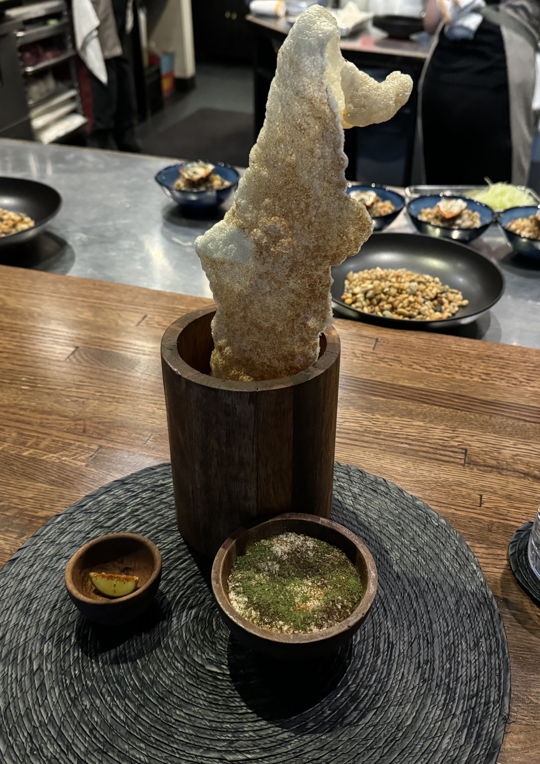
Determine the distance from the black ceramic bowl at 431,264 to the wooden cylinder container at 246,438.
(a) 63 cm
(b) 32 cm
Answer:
a
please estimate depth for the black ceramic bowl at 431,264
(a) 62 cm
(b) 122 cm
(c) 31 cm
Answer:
b
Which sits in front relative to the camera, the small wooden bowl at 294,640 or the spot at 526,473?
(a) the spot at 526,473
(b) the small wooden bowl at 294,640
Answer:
b
